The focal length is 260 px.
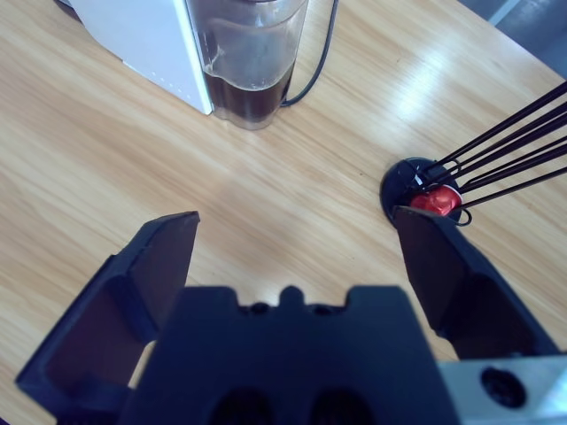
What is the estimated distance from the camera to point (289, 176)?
1.070ft

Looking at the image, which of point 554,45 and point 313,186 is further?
point 554,45

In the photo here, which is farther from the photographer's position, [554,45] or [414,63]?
[554,45]

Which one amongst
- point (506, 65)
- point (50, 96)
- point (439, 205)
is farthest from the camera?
point (506, 65)

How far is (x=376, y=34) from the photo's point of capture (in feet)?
1.265

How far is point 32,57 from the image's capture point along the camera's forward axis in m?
0.302

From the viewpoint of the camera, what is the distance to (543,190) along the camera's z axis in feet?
1.254

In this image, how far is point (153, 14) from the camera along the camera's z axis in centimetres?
20.7

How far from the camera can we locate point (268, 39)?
202 mm

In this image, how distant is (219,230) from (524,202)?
42.5cm

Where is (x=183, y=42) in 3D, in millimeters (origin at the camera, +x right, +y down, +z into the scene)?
(-90, -153, 219)

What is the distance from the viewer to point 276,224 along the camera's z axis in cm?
31.3

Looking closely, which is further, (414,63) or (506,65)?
(506,65)

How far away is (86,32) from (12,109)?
129 mm

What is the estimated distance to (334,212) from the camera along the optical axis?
32.7 cm

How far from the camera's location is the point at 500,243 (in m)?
0.355

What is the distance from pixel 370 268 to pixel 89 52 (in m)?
0.435

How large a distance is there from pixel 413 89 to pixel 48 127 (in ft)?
1.533

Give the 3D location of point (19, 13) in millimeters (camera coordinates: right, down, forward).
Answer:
(-352, -274, 309)

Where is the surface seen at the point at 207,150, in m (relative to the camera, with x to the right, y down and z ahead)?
(-0.100, -0.090, 0.316)

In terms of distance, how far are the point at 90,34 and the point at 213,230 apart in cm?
29.5

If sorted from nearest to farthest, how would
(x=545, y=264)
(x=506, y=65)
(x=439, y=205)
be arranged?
(x=439, y=205), (x=545, y=264), (x=506, y=65)

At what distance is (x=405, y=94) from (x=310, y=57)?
0.144 meters
